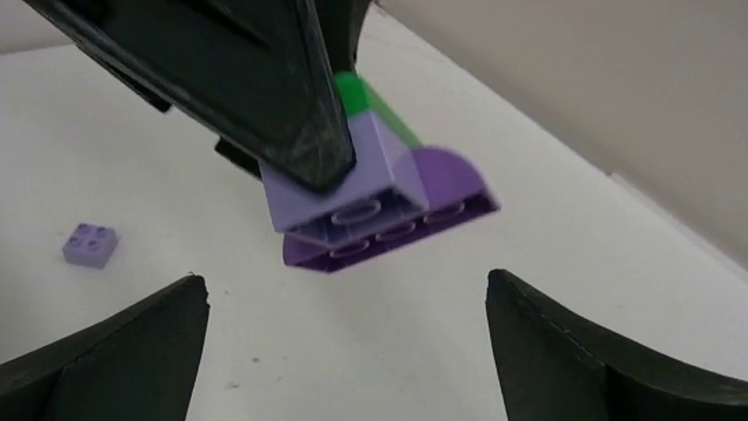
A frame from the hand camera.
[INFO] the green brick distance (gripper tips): 5.1 cm
